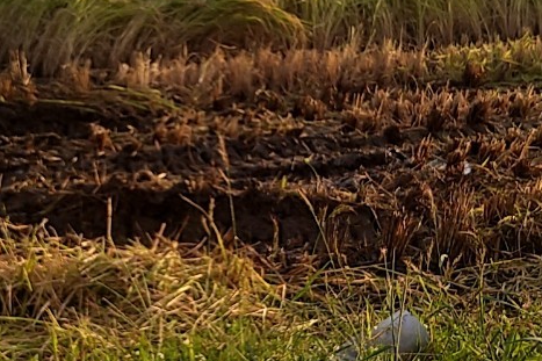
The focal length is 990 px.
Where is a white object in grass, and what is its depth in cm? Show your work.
Position in the image: (390, 338)
Opposite edges: (335, 359), (426, 326)
Size in pixels = sqrt((426 - 335)**2 + (359 - 326)**2) = 97 px
Actual size ~ 28.0 cm
Distance = focal length * actual size / size in pixels = 990 * 28.0 / 97 = 285.8 cm
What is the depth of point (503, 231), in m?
3.22
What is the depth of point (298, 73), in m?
3.96
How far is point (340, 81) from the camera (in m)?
3.96
